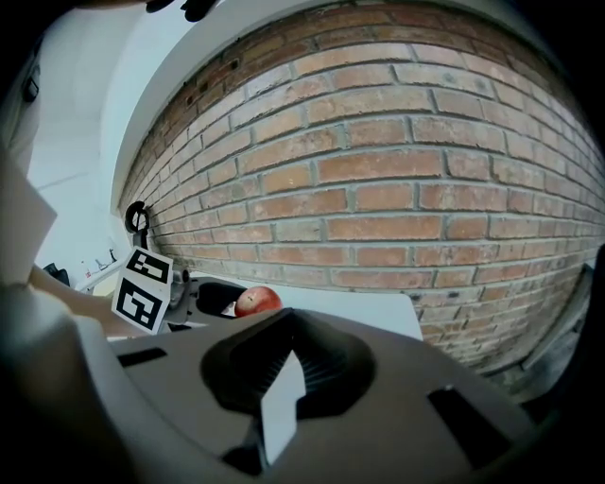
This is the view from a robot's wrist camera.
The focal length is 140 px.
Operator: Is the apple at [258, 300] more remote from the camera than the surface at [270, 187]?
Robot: no
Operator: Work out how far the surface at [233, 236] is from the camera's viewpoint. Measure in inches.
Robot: 15.3 inches
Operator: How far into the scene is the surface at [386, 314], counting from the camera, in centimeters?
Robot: 24.0 centimeters
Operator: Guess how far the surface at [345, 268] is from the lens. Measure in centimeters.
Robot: 30.7 centimeters
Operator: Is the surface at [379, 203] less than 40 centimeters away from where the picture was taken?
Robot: yes
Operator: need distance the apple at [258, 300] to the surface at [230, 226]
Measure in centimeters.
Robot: 25.9 centimeters
